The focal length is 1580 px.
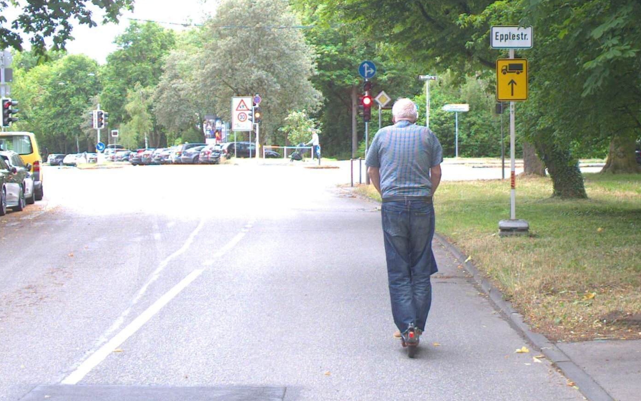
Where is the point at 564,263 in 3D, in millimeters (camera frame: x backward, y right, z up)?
(-17491, 2701, -687)

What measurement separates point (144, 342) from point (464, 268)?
328 inches

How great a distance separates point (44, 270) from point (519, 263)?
587cm

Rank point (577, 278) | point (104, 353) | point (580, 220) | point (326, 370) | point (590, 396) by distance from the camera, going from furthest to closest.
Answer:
point (580, 220), point (577, 278), point (104, 353), point (326, 370), point (590, 396)

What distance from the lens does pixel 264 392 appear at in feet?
33.3

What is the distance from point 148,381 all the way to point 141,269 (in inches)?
347

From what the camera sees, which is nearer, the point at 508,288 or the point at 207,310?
the point at 207,310

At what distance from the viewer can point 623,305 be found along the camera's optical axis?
1414 cm

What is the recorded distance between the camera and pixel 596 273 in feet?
53.0

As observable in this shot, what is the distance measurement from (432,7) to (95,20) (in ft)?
24.5

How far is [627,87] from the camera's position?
23.6 metres

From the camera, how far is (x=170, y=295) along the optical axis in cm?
1620

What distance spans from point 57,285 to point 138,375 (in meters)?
6.88

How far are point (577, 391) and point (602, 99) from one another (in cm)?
1596

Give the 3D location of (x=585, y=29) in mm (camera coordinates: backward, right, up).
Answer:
(-22329, 3745, 2395)

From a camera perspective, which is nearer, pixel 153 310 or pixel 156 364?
pixel 156 364

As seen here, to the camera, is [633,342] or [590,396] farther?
[633,342]

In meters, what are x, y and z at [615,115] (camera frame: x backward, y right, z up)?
(-23.44, 4.38, 1.26)

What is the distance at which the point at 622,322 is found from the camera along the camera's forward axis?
507 inches

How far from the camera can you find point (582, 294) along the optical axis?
49.4ft

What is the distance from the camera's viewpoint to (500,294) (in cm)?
1651

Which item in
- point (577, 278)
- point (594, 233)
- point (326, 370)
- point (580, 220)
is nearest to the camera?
point (326, 370)

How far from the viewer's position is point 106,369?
36.0 feet
